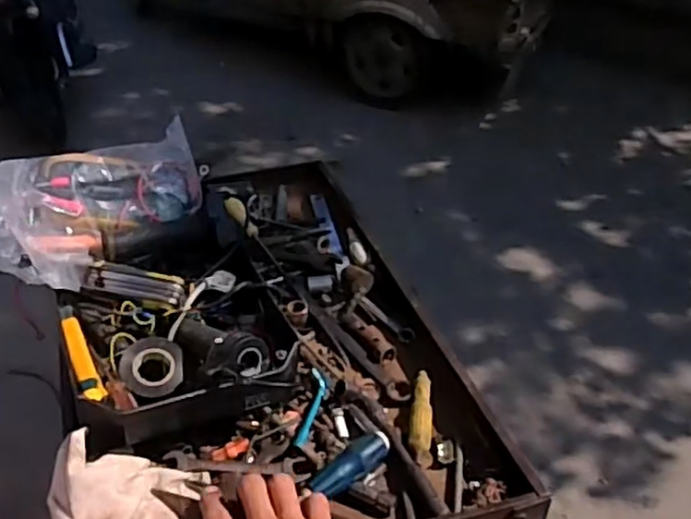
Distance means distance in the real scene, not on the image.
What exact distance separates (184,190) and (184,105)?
1.797 meters

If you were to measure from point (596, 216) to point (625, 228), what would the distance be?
92 millimetres

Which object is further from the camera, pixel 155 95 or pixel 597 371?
pixel 155 95

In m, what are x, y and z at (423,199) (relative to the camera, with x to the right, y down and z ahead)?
(0.251, -0.193, 2.194)

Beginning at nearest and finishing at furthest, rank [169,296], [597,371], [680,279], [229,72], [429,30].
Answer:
[169,296] < [597,371] < [680,279] < [429,30] < [229,72]

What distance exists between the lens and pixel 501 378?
162.1cm

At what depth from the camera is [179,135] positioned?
814 millimetres

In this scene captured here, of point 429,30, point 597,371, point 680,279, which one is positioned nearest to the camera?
point 597,371

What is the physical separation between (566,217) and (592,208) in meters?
0.081

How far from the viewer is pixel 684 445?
148.1cm

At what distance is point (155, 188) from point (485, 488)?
0.478m

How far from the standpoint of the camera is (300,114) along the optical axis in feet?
8.030

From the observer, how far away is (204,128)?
2434mm

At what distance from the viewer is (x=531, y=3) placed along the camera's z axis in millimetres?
2537

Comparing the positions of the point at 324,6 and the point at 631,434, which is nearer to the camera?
the point at 631,434

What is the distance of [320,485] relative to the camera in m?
0.614

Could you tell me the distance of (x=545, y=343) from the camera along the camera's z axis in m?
1.704

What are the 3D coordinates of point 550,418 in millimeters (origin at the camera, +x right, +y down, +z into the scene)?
(441, 343, 1477)

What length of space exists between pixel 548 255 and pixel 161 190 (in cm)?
143.8

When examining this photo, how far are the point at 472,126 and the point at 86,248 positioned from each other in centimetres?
201.4

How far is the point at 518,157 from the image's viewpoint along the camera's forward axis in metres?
2.498

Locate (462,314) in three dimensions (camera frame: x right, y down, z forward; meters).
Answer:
(0.297, 0.139, 1.738)

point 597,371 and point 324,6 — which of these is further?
point 324,6
